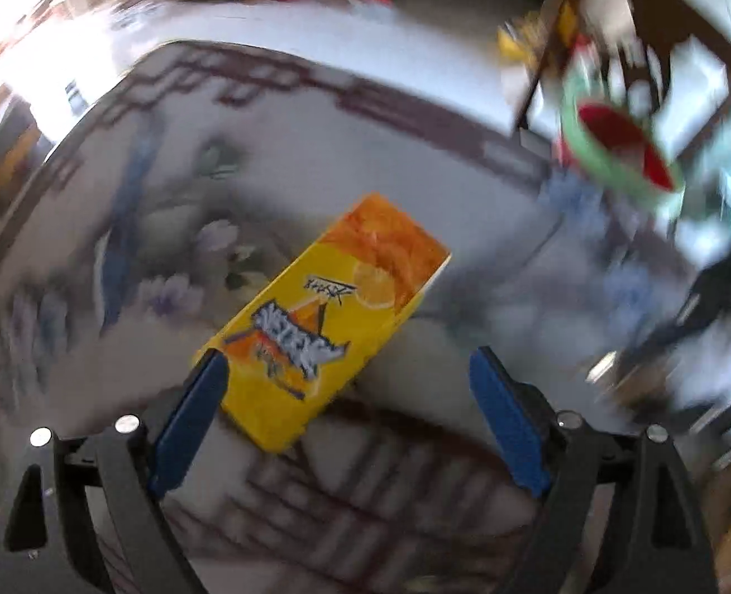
**Is the point at (x=55, y=282) nearer the camera than the point at (x=240, y=327), or is it the reverse?**
The point at (x=240, y=327).

**depth from camera for the patterned grey carpet at pixel (x=409, y=171)
No need to be exact.**
About 23cm.

**What depth does the camera see the point at (x=454, y=472) at? No need to be exact.**
About 17cm.

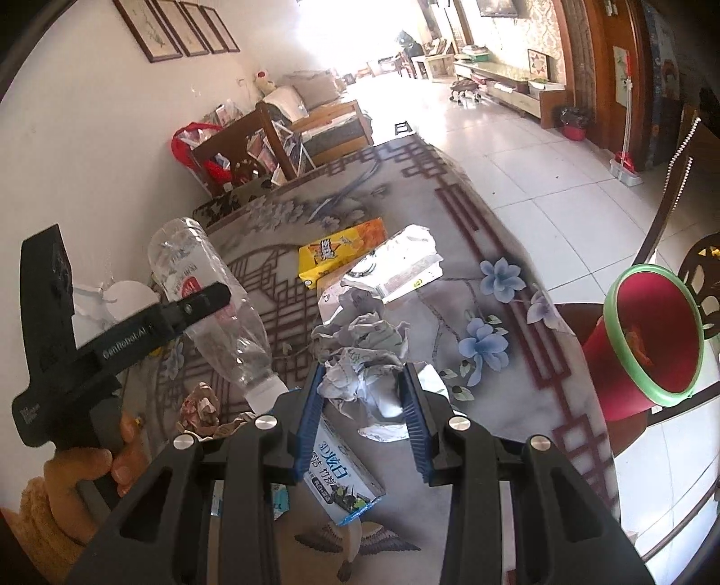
**Is the point at (x=591, y=336) nearer the camera than the point at (x=198, y=240), or is it the reverse?**
The point at (x=198, y=240).

**depth from camera for the point at (x=166, y=221)
No need to be exact.**
About 84cm.

**What depth does the camera see the point at (x=584, y=216) at? No need to be exact.**
About 111cm.

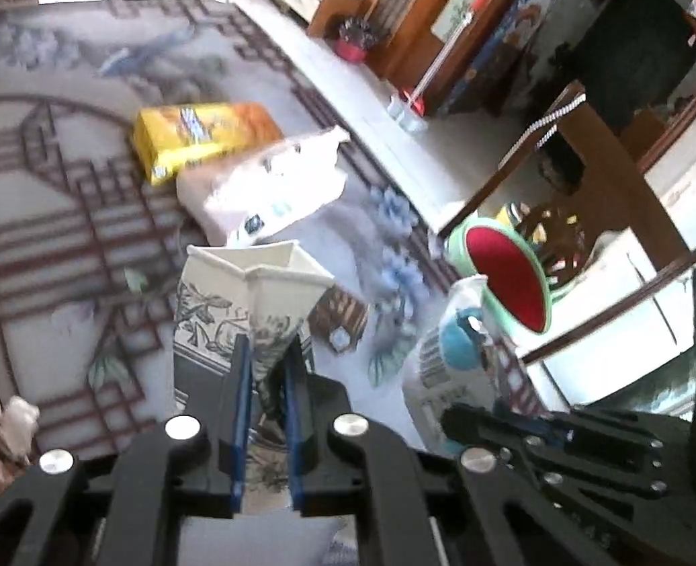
**Is the white flat plastic pack at pixel (x=265, y=190) nearer the camera than the paper cup at pixel (x=232, y=304), or is it the reverse?**
The paper cup.

**depth from camera for the point at (x=470, y=128)
No need to be exact.**
About 274cm.

**What depth does the camera see the point at (x=104, y=206) at? No need to be exact.**
About 28cm.

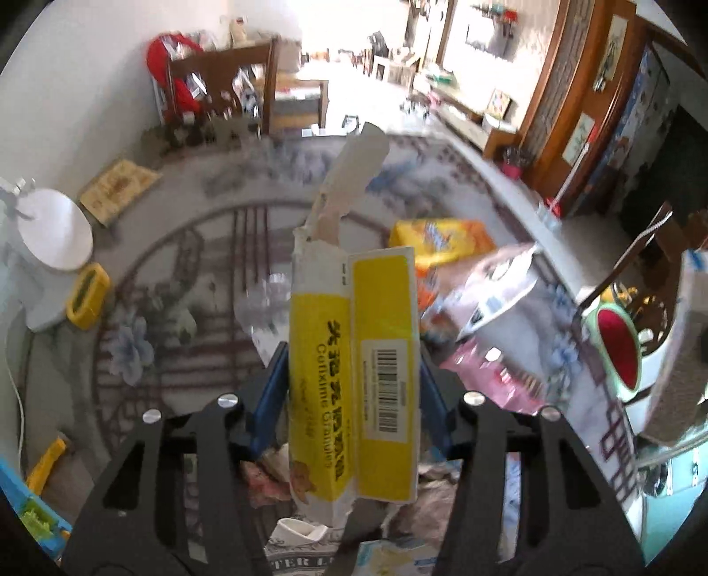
**Is the orange-yellow box at pixel (x=442, y=241) nearer the camera than the pink wrapper at pixel (x=491, y=372), or is it the reverse?**
The pink wrapper.

**depth from camera for the point at (x=413, y=245)
No need to be exact.**
About 29cm.

**What depth does the camera see the silver wrapper at pixel (x=500, y=283) at? No need to be exact.**
About 28cm.

